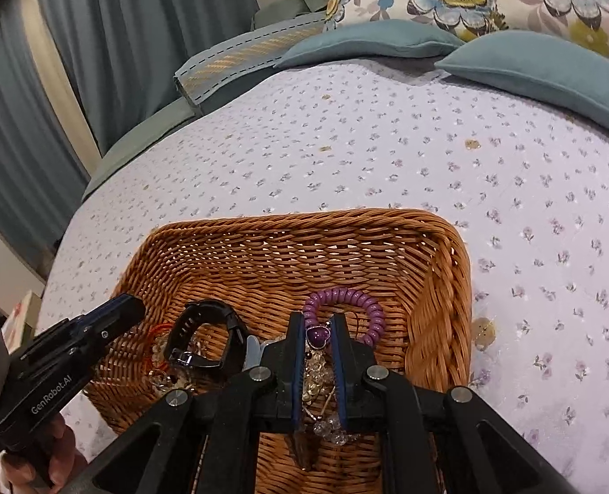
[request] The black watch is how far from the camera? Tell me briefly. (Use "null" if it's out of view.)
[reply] Approximately 20.6 centimetres.
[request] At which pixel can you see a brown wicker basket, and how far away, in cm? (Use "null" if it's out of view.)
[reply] [247, 240], 21.2 centimetres
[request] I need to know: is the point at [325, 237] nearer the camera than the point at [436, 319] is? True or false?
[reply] false
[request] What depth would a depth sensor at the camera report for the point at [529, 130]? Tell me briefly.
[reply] The point at [529, 130] sits about 25.4 centimetres away.
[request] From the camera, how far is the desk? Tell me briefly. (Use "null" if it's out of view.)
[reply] null
